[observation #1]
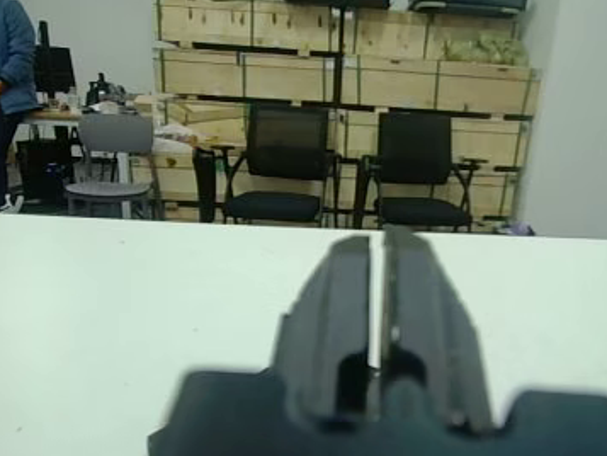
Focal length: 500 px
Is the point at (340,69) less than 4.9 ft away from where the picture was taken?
no
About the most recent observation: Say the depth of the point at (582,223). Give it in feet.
Depth: 7.3 ft.
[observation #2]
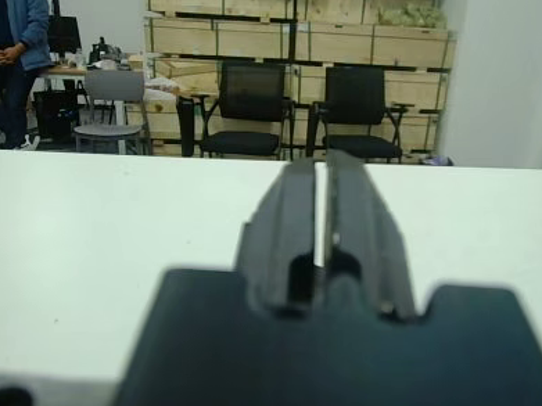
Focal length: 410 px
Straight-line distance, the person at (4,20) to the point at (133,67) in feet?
I get 2.3 ft.
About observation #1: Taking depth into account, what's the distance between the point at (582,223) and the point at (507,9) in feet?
3.4 ft or so.
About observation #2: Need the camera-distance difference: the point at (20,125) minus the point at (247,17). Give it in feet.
1.5 ft behind.
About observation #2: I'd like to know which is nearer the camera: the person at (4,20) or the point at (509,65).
Going with the point at (509,65).
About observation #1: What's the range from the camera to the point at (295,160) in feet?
7.0 ft from the camera.
